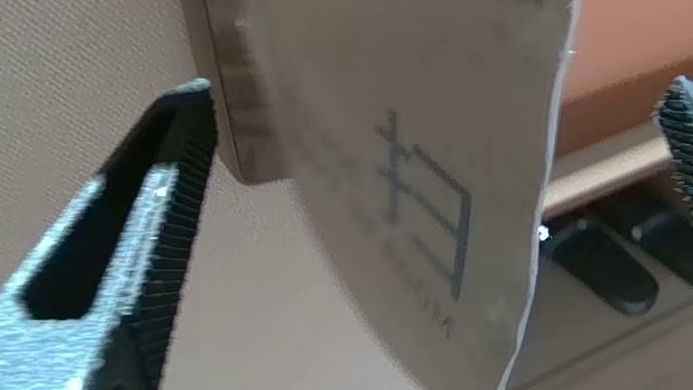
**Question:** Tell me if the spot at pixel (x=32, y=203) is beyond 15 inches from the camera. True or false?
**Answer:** false

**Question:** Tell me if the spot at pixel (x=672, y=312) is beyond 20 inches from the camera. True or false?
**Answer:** true

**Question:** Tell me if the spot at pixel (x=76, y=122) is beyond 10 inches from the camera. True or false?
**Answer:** false

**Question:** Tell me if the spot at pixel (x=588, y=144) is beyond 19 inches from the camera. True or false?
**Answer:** true

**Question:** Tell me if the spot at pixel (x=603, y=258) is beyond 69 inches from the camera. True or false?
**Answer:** false

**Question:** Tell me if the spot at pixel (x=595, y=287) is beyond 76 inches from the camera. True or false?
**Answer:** false

